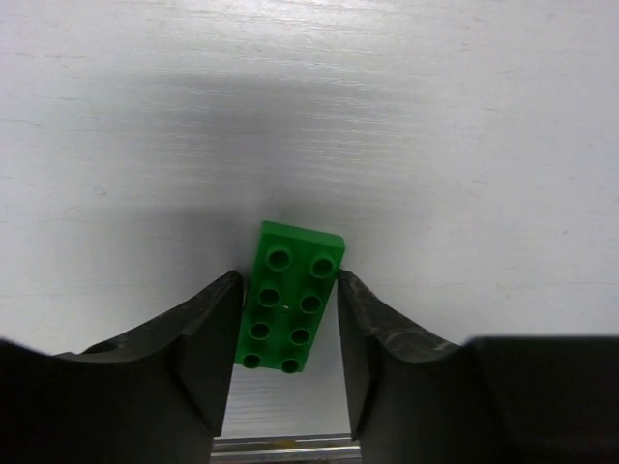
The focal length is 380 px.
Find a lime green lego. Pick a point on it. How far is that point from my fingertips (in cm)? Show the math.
Where the fingertips would meet: at (288, 278), depth ≈ 14.9 cm
Lime green lego: at (297, 261), depth ≈ 13.9 cm
Forward = object depth - fingertip depth = 13.9 - 14.9 = -1.0 cm
Right of the fingertips ≈ 0.4 cm
Down from the fingertips ≈ -0.7 cm
Straight-line distance = sqrt(forward^2 + right^2 + down^2) = sqrt((-1.0)^2 + 0.4^2 + (-0.7)^2) = 1.3 cm
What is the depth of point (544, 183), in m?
0.145
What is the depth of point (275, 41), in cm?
11.4
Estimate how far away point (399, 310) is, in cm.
16.6
